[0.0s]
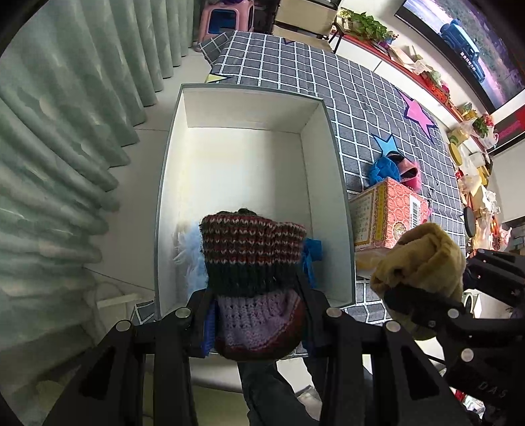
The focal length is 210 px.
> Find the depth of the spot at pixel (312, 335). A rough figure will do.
7 cm
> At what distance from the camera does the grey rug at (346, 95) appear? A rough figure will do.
42 cm
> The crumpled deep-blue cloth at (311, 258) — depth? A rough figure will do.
25 cm
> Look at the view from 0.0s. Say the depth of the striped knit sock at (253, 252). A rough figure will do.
8 cm
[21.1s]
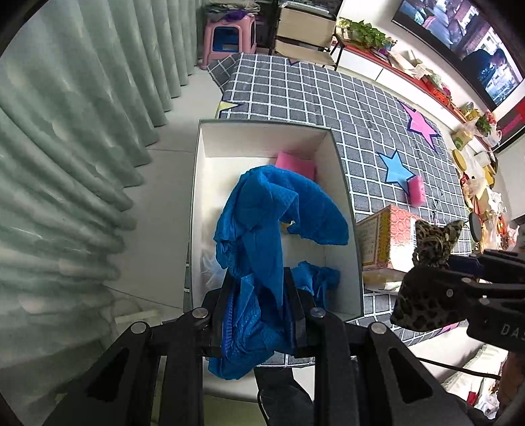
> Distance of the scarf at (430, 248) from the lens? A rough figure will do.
11 cm
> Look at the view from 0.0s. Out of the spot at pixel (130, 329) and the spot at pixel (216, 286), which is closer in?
the spot at pixel (130, 329)
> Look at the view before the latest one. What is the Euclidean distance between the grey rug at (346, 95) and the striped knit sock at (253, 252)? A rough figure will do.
51 cm
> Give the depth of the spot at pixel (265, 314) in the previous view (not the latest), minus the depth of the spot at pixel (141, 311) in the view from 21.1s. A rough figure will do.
-62 cm
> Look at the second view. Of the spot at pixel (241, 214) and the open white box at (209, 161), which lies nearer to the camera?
the spot at pixel (241, 214)
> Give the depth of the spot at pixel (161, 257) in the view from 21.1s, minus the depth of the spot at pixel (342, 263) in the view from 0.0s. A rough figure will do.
57 cm
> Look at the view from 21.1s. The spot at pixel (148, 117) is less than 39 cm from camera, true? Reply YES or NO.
NO
